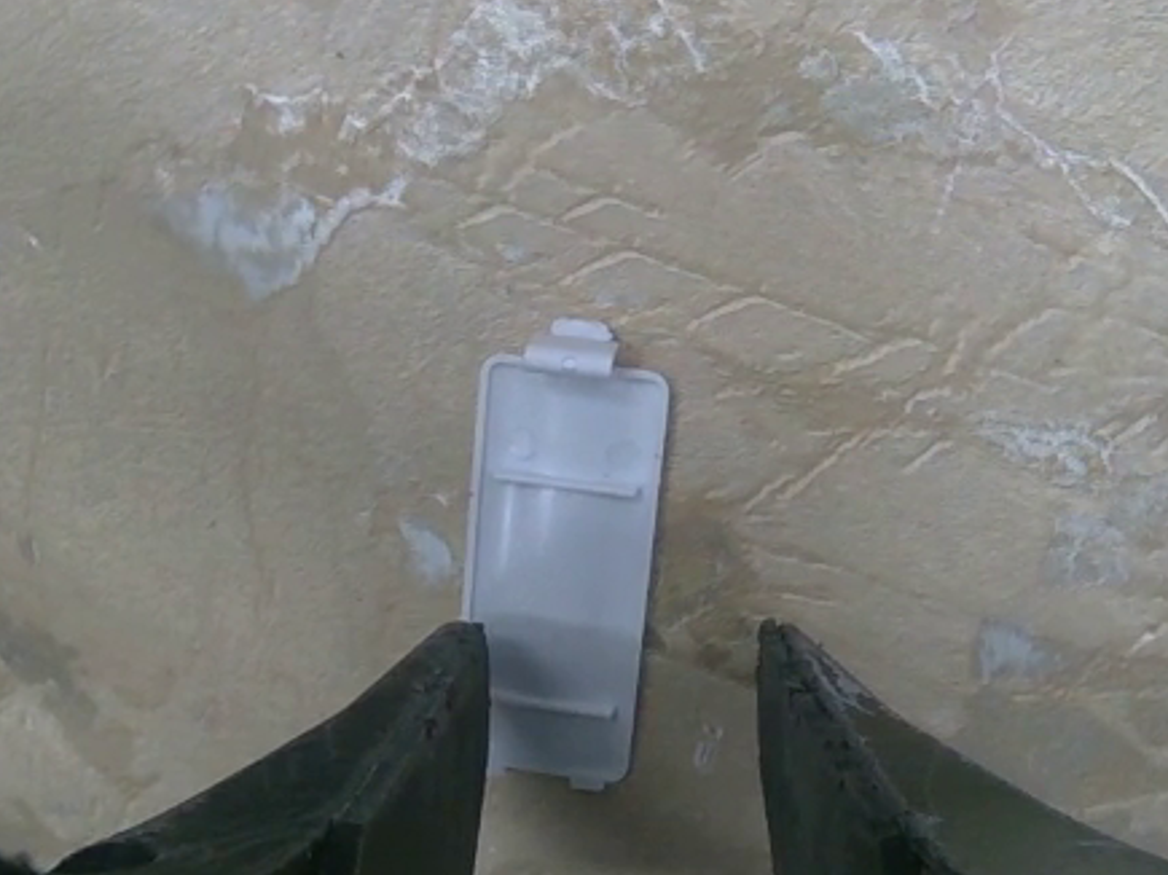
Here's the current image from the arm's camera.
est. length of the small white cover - 6.1 cm.
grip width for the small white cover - 2.4 cm.
